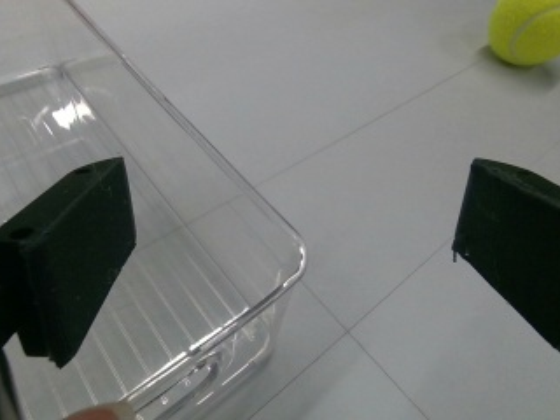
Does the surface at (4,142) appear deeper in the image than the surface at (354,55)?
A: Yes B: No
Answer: B: No
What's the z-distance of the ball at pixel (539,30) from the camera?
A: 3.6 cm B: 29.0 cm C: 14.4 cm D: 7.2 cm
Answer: B: 29.0 cm
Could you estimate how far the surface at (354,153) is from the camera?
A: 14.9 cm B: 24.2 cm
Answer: B: 24.2 cm
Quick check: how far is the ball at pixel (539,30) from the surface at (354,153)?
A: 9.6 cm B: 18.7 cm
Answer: B: 18.7 cm
